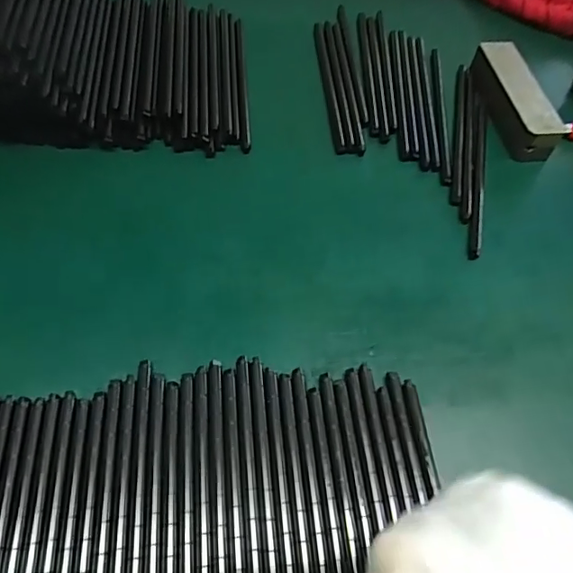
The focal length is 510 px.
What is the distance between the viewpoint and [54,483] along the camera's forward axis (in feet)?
0.838

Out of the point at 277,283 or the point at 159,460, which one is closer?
the point at 159,460

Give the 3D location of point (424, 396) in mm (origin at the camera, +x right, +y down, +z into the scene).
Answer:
(81, 64, 298)

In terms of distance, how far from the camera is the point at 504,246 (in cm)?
36.9

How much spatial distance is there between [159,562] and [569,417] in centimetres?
24.3

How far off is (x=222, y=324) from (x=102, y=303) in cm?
8.2

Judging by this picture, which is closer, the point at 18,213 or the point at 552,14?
the point at 18,213

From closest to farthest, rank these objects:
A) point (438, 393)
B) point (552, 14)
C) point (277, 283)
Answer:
1. point (438, 393)
2. point (277, 283)
3. point (552, 14)

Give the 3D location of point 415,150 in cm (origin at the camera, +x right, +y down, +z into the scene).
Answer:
(10.4, -11.0, 41.2)

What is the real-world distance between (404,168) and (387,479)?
24.2 centimetres

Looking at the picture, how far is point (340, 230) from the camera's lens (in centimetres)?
36.2

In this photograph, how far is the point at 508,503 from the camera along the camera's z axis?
20.6 centimetres

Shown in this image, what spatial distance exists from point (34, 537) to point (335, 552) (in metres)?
0.143

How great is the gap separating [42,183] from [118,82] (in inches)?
4.07

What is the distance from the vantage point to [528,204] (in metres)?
0.401

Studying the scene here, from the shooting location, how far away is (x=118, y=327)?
319 mm

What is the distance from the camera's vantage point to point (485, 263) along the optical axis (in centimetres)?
35.9

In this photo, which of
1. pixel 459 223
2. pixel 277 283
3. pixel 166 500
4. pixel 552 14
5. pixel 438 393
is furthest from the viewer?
pixel 552 14

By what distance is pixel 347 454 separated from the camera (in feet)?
0.892

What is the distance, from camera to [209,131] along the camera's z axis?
0.398m

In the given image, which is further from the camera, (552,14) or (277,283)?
(552,14)

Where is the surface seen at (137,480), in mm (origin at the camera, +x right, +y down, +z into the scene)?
(-75, 98, 258)

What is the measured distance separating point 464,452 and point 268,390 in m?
0.114
